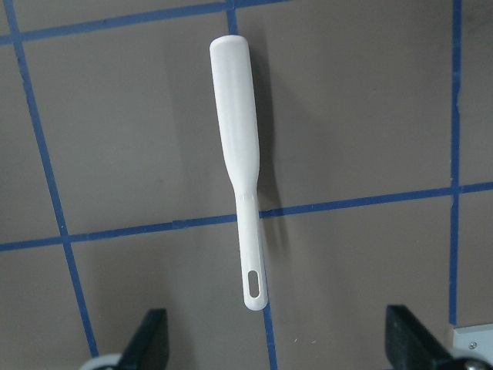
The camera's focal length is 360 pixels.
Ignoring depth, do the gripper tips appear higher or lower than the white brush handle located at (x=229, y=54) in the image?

lower

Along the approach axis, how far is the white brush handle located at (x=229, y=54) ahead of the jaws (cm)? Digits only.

19.8

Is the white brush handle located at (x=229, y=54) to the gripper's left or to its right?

left

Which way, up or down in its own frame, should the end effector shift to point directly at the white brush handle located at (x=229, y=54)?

up

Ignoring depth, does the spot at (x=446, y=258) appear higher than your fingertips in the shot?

yes

